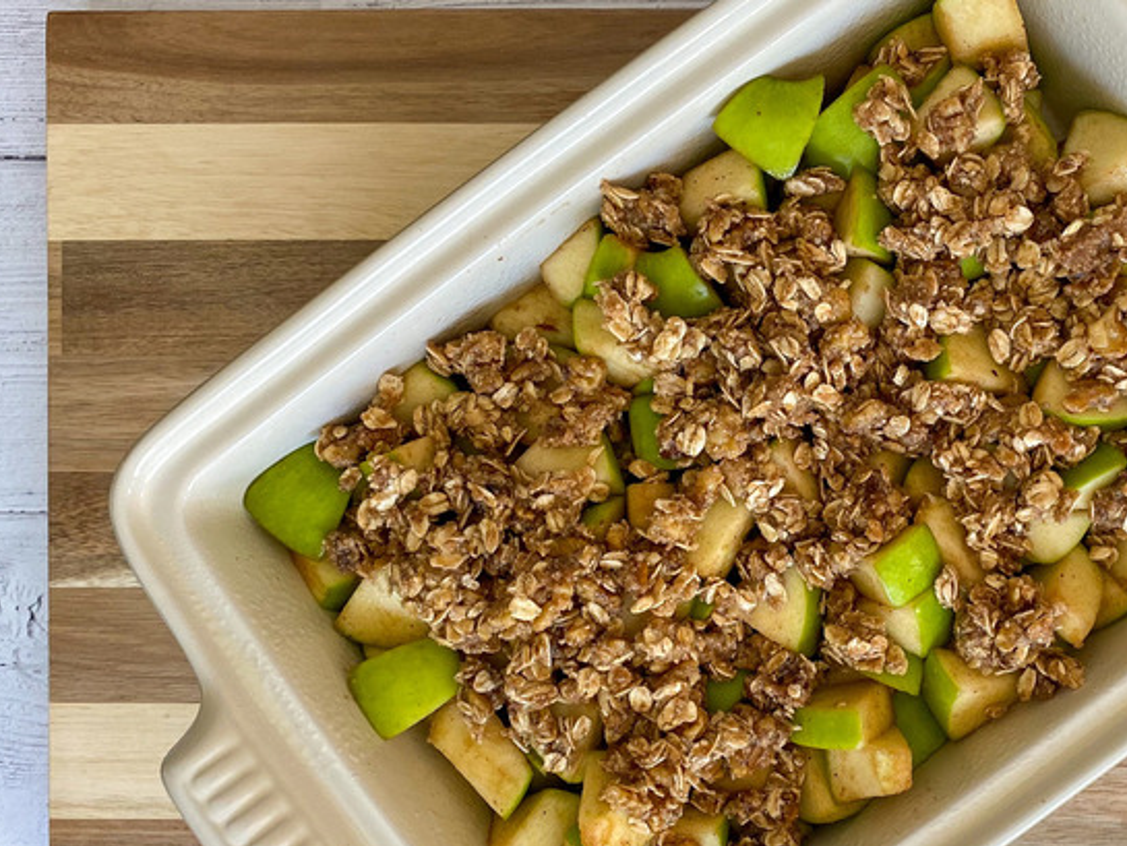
the depth at the green apple chunk at pixel <482, 758>? A rough figure will do.
Answer: 53 cm.
What's the real length of the green apple chunk at pixel <482, 758>, longest dimension? A rough figure will do.
Answer: 3 cm.
